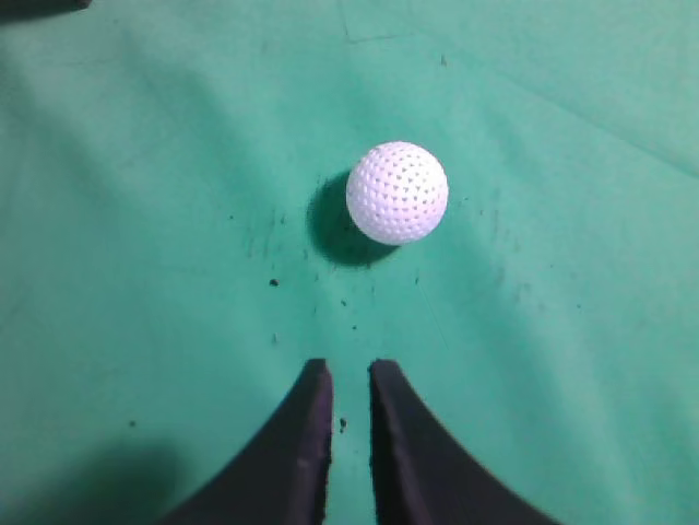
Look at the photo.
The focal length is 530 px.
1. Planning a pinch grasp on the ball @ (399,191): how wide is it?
4.1 centimeters
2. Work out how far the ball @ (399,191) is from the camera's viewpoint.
20.2 centimeters
